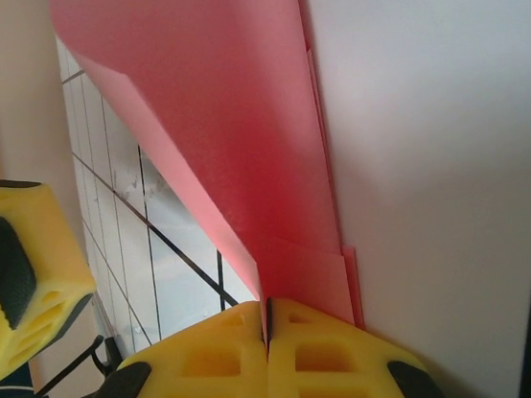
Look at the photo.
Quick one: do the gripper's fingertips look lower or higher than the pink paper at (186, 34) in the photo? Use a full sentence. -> The gripper's fingertips are lower in the photo.
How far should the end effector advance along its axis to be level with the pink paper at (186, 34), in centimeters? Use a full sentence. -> The forward distance from the fingertips along the gripper's pointing direction to the pink paper at (186, 34) is 1.0 centimeters.
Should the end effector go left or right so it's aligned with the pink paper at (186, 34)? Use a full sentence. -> Horizontally, the pink paper at (186, 34) is offset from the gripper to the left.
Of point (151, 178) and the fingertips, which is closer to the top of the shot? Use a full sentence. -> Point (151, 178) is nearer the top of the shot than the fingertips.
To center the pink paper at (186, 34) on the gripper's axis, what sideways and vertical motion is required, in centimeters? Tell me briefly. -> Go 1.6 centimeters left and 6.5 centimeters up.
